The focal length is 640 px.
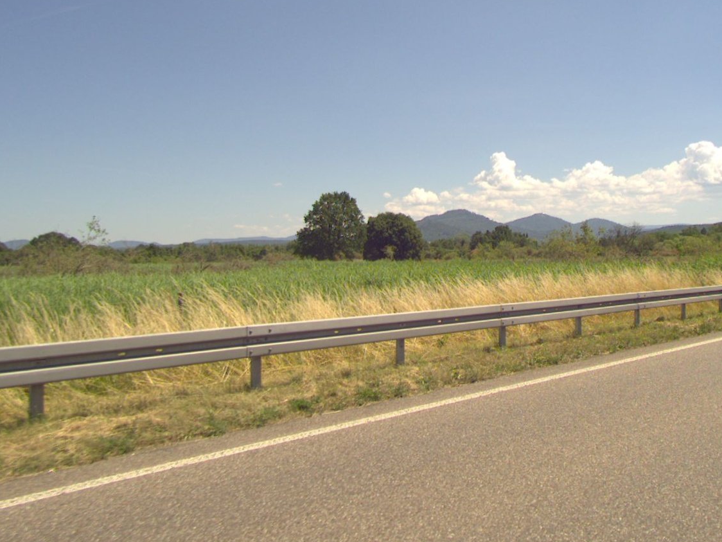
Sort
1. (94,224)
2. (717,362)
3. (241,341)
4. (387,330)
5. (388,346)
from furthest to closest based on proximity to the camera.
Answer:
(94,224), (388,346), (717,362), (387,330), (241,341)

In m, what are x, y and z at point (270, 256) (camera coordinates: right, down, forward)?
(-9.11, -1.47, 65.11)

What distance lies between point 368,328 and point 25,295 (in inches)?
740

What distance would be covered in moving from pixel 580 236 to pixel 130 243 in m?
47.8

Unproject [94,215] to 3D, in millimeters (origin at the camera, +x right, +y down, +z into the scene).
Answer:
(-15977, -3258, 39055)

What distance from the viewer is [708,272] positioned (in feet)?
69.6

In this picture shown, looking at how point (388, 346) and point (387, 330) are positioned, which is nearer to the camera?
point (387, 330)

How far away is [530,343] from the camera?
9369 millimetres

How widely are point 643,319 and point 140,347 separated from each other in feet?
30.7

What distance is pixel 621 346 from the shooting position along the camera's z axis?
31.2 feet

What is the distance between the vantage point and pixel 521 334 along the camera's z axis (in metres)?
10.7

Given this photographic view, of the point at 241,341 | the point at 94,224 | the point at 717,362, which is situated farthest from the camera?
the point at 94,224

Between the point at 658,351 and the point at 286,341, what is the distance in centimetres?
572

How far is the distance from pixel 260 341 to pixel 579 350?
4866 mm

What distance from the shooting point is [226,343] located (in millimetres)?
6287

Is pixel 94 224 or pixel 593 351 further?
pixel 94 224

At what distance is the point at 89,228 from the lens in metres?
38.8

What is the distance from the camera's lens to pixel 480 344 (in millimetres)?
8970

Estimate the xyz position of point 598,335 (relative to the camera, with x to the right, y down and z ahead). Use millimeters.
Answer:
(3870, 1009, 10223)

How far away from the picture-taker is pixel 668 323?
11.5m

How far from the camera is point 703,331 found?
11.3m

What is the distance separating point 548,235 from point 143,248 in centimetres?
4081

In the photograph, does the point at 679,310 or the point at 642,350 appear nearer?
the point at 642,350
